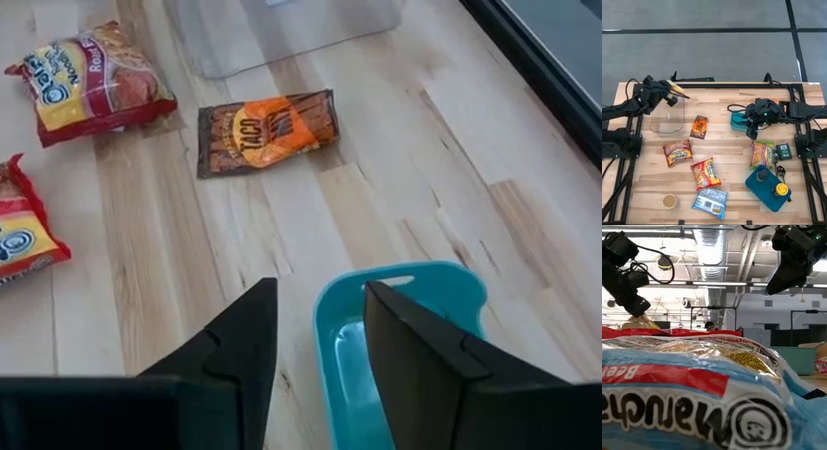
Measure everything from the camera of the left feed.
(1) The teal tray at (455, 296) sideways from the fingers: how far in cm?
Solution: My estimate is 9.7 cm to the right.
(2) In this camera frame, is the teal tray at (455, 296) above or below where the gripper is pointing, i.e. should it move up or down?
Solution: Down, in its own frame.
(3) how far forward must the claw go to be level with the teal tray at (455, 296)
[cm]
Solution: About 13.0 cm.
